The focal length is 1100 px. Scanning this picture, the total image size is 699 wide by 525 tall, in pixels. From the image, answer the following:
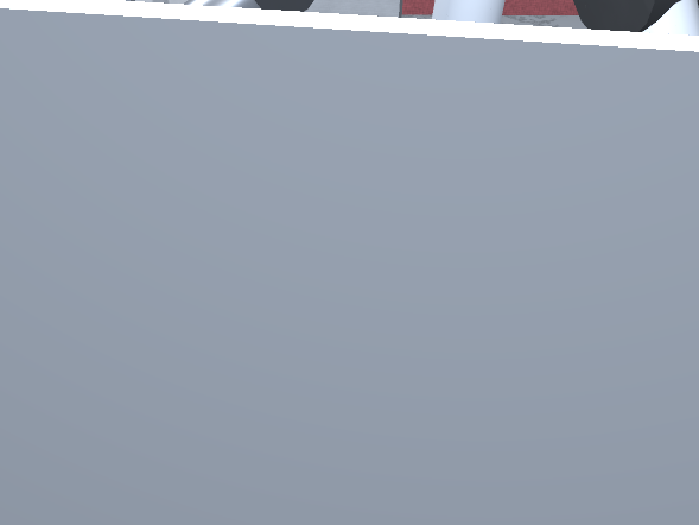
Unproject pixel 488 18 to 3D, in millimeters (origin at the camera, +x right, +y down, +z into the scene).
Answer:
(152, -266, 1204)

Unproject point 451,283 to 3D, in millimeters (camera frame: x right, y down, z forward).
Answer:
(45, 9, 482)

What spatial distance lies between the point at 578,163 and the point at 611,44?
5.0 cm

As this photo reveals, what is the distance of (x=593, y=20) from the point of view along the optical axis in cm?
107.4

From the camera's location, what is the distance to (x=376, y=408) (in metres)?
0.519

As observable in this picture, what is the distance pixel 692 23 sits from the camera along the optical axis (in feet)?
3.400

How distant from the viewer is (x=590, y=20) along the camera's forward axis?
1077 millimetres

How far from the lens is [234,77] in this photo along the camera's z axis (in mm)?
444

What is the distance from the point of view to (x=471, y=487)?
1.761 feet

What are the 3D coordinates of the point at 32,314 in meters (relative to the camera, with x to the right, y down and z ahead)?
(-0.149, 0.024, 0.511)

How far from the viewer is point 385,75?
438 millimetres

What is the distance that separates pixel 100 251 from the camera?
490mm

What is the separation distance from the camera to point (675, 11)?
1033 millimetres
